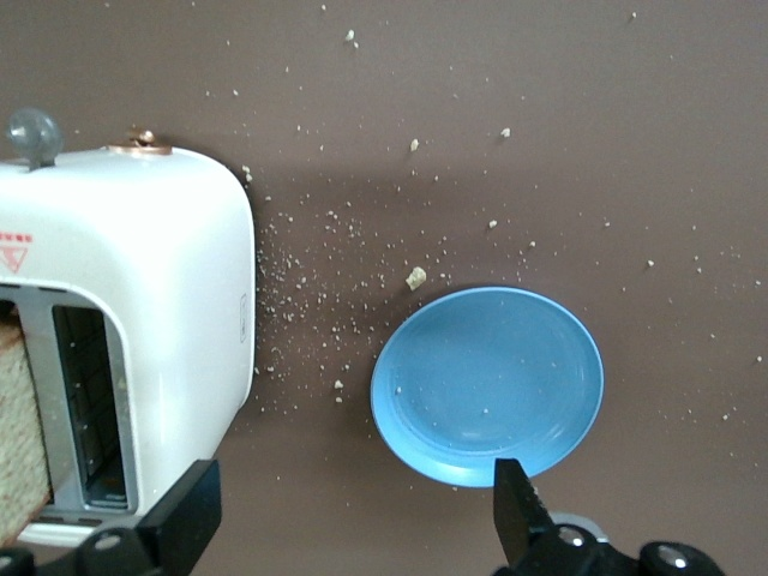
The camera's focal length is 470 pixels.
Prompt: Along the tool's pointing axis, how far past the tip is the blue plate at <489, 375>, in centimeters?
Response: Roughly 24.5 cm.

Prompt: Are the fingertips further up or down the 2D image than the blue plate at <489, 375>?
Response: Down.

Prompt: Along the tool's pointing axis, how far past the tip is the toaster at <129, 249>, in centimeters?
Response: Roughly 5.7 cm.

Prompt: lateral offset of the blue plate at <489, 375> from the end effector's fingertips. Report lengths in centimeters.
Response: Right by 9.9 cm.

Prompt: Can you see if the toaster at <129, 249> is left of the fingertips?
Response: Yes.

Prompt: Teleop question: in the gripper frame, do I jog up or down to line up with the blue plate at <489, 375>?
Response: Down.

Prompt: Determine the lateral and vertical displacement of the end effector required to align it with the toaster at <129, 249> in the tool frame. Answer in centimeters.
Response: Left by 11.0 cm, then up by 7.8 cm.

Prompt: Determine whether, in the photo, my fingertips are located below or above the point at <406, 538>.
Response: Above.

